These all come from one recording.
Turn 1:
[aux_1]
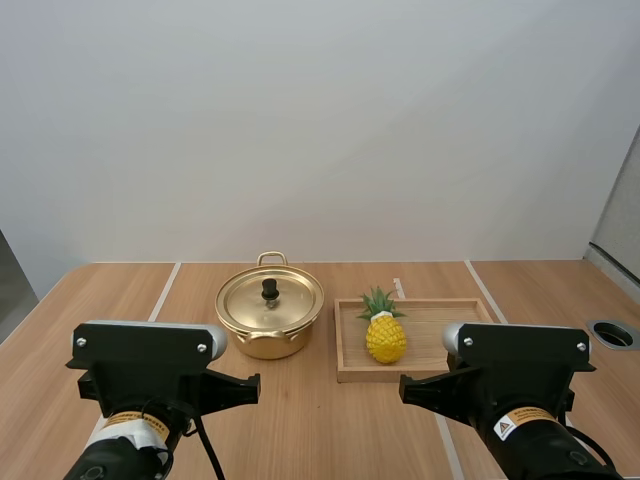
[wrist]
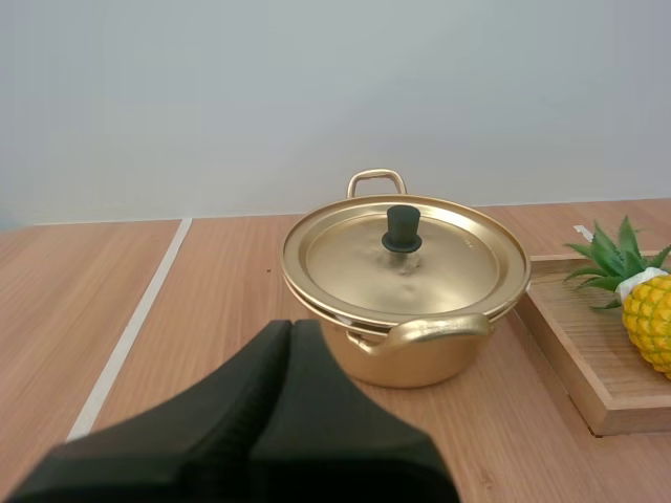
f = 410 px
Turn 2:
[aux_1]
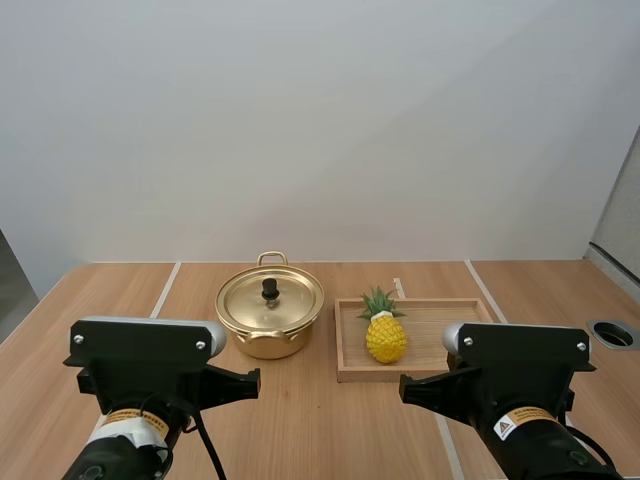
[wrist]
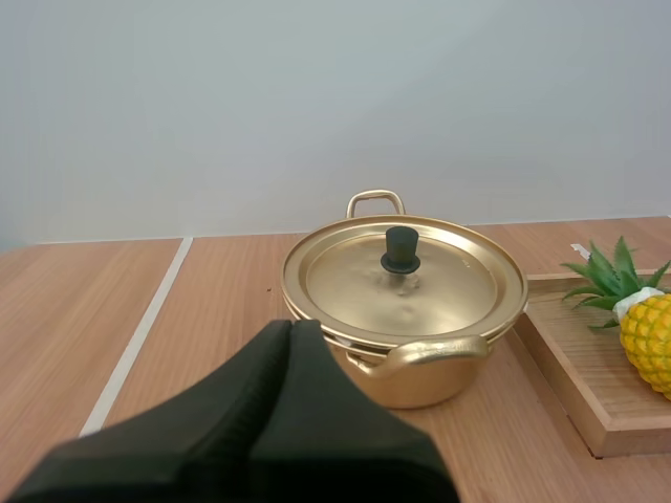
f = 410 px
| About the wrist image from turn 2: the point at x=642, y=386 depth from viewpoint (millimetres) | 278 |
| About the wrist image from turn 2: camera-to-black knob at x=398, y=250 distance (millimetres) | 279 |
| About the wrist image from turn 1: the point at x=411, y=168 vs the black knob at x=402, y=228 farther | point at x=411, y=168 |
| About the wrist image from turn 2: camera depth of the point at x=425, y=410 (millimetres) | 276 |
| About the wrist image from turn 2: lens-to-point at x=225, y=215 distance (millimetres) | 484 |
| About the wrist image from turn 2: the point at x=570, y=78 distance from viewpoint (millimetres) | 426 |
